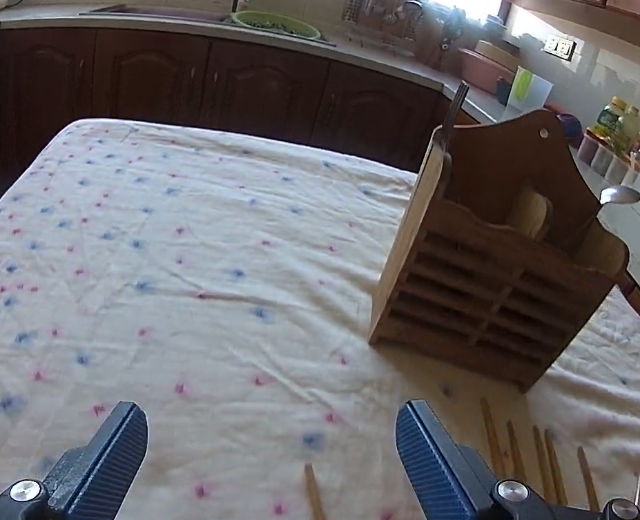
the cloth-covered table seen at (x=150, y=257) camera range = 0.300 metres
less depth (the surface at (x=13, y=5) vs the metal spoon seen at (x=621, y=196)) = the metal spoon seen at (x=621, y=196)
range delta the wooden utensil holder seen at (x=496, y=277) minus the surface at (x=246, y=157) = -0.226 metres
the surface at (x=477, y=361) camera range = 0.292 metres
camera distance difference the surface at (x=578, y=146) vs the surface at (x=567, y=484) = 0.978 metres
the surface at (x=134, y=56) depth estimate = 1.079 metres
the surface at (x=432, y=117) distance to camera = 1.292 metres
